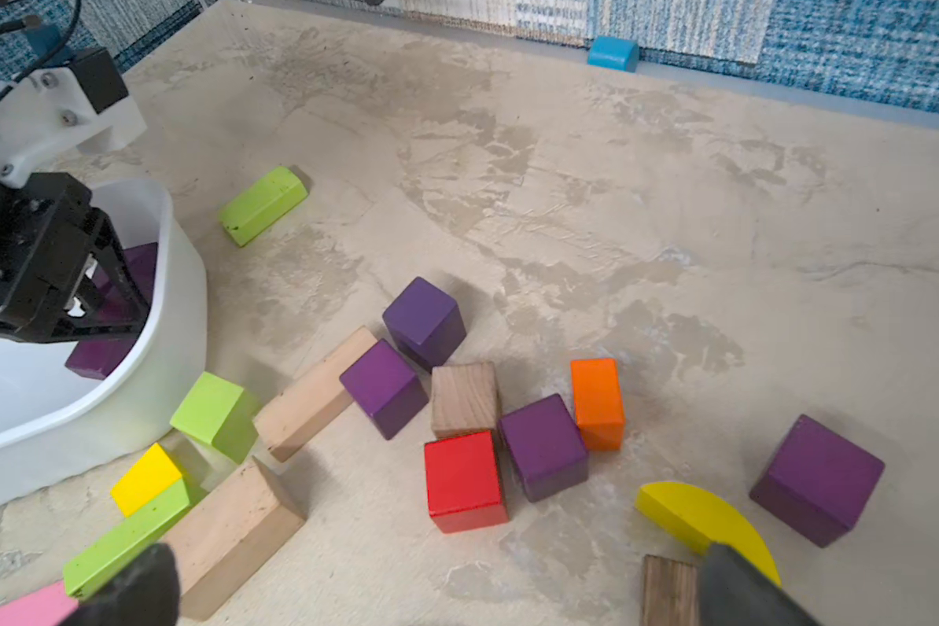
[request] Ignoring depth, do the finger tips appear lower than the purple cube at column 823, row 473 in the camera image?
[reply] Yes.
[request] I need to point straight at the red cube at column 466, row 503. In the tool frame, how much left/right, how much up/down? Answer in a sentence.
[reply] It's 1 centimetre to the right and 9 centimetres down in the gripper's frame.
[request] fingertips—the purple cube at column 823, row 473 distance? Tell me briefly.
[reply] About 17 centimetres from the purple cube at column 823, row 473.
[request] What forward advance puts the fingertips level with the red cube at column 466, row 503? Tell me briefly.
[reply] About 9 centimetres along the axis.
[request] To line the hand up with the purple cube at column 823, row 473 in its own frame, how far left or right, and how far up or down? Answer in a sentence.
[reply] It's 14 centimetres to the right and 6 centimetres down in the gripper's frame.
